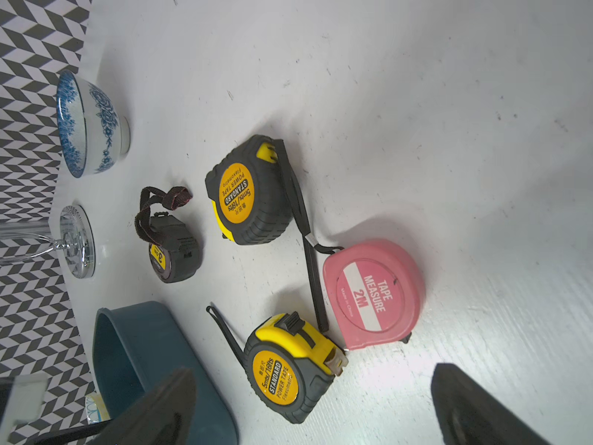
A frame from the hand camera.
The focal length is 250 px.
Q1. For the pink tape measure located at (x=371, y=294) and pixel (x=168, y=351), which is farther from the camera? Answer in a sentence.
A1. Looking at the pink tape measure located at (x=371, y=294) and pixel (x=168, y=351), the one further back is pixel (x=168, y=351).

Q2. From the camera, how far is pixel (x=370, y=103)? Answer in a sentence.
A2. The camera is separated from pixel (x=370, y=103) by 0.153 meters.

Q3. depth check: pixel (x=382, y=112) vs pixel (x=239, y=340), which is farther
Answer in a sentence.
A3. Looking at pixel (x=382, y=112) and pixel (x=239, y=340), the one further back is pixel (x=239, y=340).

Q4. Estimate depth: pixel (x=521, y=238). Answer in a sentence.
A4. The distance from the camera to pixel (x=521, y=238) is 0.118 meters.

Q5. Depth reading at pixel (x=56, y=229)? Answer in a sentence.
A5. In camera coordinates, pixel (x=56, y=229) has a depth of 0.664 meters.

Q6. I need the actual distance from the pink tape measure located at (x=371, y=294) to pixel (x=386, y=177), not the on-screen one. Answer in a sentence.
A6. The vector from the pink tape measure located at (x=371, y=294) to pixel (x=386, y=177) has a length of 0.066 meters.

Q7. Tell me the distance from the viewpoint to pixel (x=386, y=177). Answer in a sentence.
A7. The estimated depth of pixel (x=386, y=177) from the camera is 0.152 meters.

